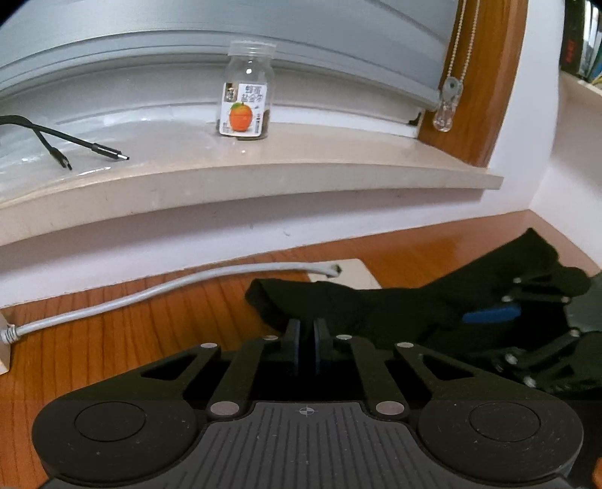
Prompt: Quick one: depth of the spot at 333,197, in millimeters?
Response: 289mm

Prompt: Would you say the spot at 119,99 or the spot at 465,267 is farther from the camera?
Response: the spot at 465,267

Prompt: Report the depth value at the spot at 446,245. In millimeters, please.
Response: 382mm

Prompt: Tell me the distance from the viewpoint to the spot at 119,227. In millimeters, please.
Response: 190mm

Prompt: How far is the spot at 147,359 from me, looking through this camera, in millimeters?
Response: 164mm

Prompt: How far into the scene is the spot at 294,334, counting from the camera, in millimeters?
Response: 107mm

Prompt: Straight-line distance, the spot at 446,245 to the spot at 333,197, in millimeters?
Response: 205mm

